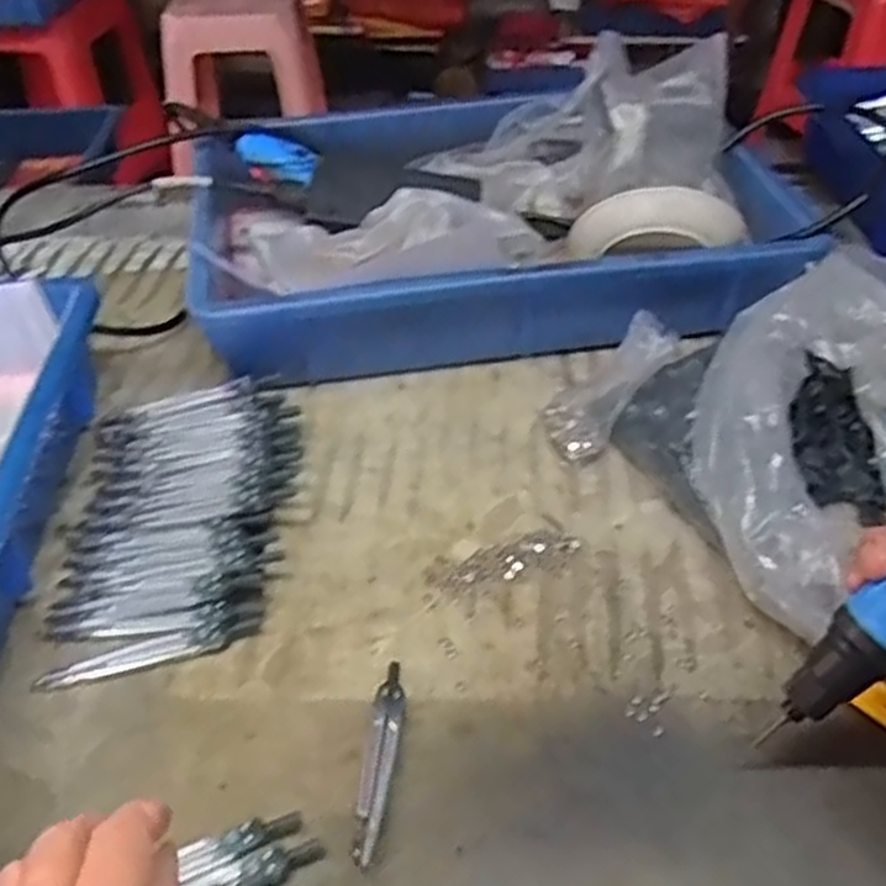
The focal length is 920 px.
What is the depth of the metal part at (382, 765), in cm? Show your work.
Edges: (398, 662), (361, 869)
Physical size ≈ 9.6 cm
Size in the image = √((398 - 361)² + (869 - 662)²) = 210 px
Distance from the camera = focal length · physical size / size in the image = 920 · 9.6 / 210 = 42.1 cm
